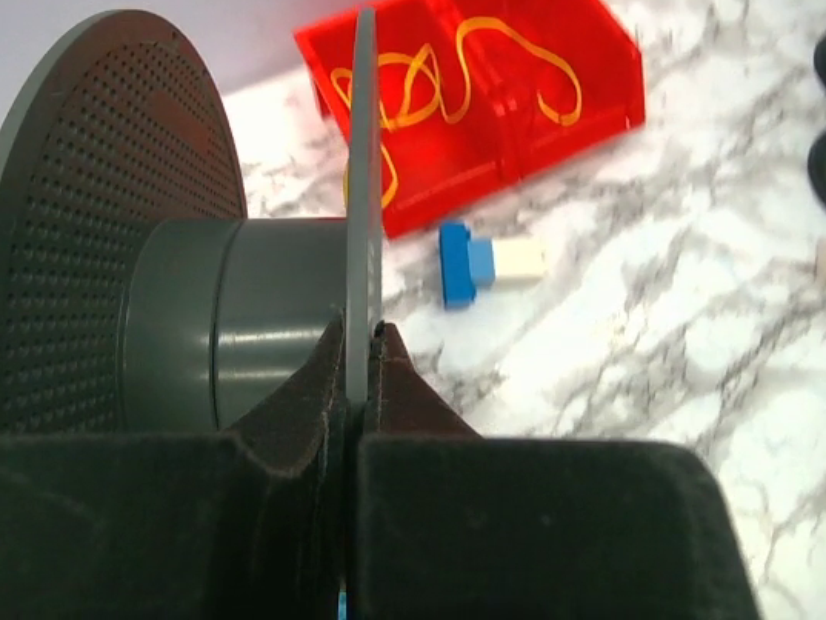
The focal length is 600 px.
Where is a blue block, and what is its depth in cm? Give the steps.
Position in the image: (456, 236)
Endpoints: (453, 224), (460, 307)
Size in the image = √((460 - 453)² + (307 - 224)²) = 83 px
True size ≈ 6.5 cm
Depth = focal length · true size / size in the image = 600 · 6.5 / 83 = 47.0 cm
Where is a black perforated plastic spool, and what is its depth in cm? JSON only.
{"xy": [114, 143], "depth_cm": 14.7}
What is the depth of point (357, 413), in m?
0.090
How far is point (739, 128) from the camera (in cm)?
53.7
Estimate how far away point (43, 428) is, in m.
0.119
